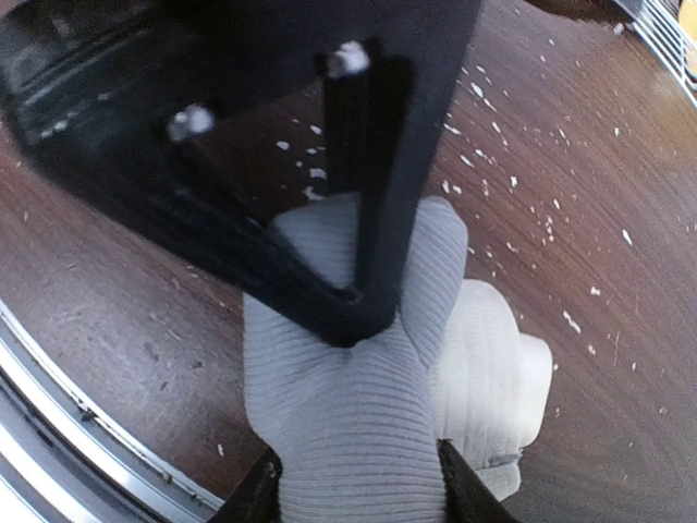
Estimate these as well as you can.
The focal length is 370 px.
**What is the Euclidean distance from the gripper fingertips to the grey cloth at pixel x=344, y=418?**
3.0 cm

